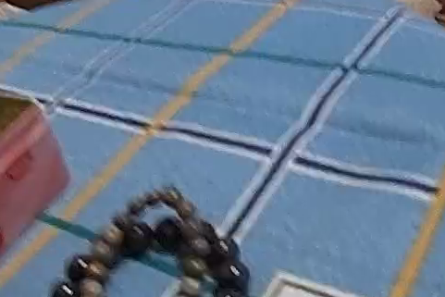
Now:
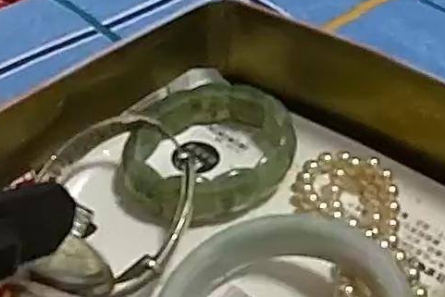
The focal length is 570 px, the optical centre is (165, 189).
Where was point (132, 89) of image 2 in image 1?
out of view
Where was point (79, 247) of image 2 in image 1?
out of view
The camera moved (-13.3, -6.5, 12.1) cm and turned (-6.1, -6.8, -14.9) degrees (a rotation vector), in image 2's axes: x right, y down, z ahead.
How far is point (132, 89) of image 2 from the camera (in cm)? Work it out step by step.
Same point in image 1: out of view, so can't triangulate
Depth ≈ 22.1 cm
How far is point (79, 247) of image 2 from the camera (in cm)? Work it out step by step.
Same point in image 1: out of view, so can't triangulate
Depth ≈ 16.5 cm
